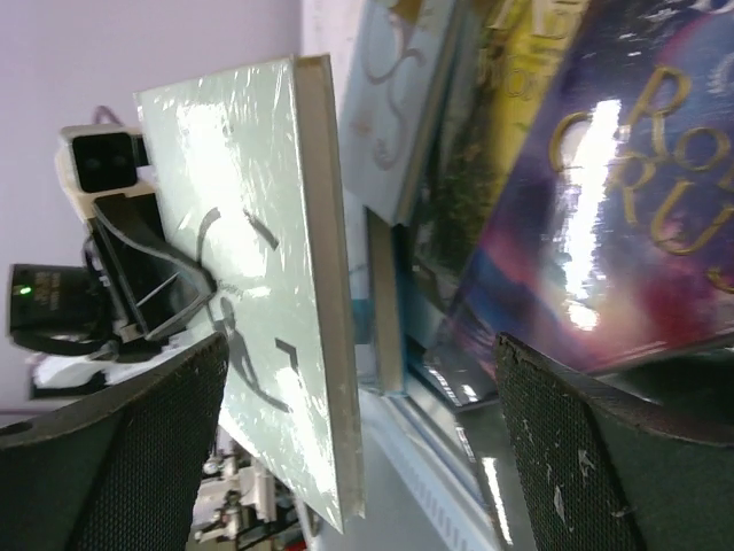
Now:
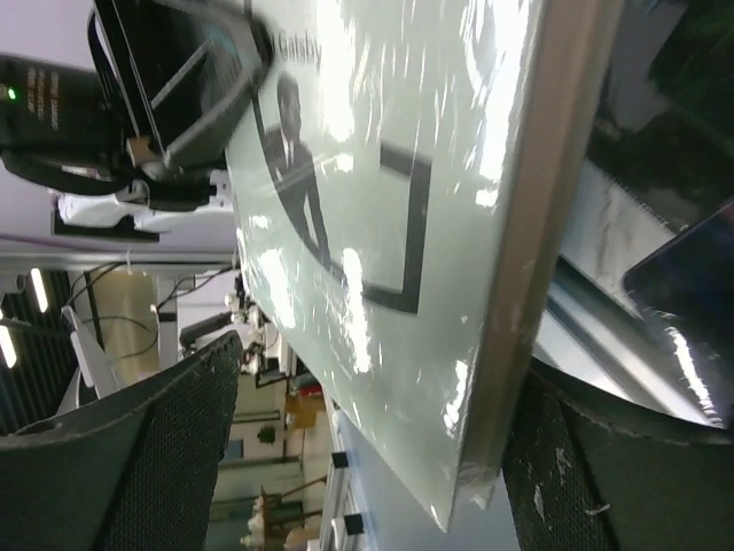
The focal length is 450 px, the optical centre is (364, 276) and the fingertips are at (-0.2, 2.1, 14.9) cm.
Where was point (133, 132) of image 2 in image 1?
[120, 317]
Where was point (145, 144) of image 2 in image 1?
[132, 327]
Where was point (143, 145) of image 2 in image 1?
[131, 328]
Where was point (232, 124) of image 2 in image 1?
[192, 315]
